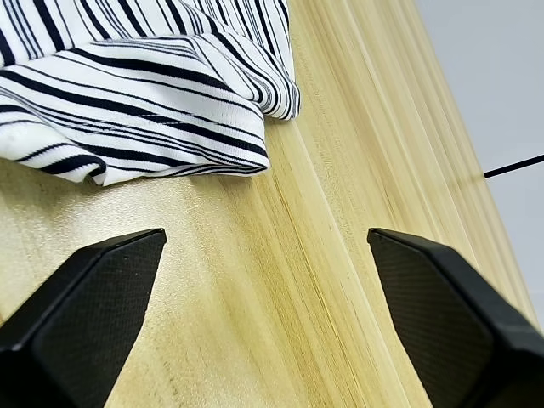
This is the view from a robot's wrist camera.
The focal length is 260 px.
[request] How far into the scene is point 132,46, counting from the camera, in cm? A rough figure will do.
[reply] 13 cm
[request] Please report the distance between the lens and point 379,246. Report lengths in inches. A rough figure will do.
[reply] 4 in
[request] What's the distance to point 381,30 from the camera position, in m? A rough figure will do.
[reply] 0.40 m
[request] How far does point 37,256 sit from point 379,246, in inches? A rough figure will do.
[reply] 5 in
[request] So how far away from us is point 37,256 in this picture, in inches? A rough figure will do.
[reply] 4 in
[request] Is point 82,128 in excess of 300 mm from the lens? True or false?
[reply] False
